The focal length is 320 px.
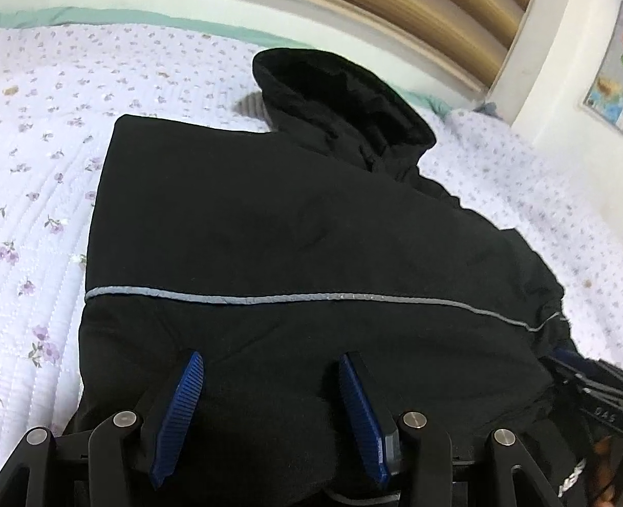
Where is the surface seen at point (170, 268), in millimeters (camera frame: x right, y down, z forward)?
(-59, 6, 124)

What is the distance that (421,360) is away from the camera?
0.15m

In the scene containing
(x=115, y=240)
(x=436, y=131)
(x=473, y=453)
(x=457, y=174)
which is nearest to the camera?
(x=473, y=453)

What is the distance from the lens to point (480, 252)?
0.754 feet

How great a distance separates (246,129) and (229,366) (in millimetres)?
286

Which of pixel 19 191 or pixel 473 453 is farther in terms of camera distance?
pixel 19 191

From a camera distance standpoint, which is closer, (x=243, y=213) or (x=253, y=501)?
(x=253, y=501)

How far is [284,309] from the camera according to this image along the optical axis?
135 millimetres

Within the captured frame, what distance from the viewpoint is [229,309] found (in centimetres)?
12.5

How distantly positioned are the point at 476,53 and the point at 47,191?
1.17 meters

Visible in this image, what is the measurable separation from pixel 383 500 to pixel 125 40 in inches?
29.23

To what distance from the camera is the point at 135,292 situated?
0.11 m

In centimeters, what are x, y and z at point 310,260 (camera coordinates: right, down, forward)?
(0.0, 0.3, 15.6)

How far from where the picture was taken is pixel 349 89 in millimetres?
391

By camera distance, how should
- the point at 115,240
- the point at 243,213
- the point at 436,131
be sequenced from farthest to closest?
the point at 436,131, the point at 243,213, the point at 115,240

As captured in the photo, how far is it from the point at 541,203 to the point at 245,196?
76.7 centimetres

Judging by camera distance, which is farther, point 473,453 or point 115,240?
point 115,240

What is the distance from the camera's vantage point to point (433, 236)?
21.1 centimetres

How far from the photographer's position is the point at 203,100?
357 millimetres

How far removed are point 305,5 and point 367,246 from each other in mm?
821

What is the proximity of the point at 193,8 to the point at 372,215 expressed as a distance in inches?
31.17

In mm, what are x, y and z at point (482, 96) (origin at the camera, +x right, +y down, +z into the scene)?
(639, -577, 935)

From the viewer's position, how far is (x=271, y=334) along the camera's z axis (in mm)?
126
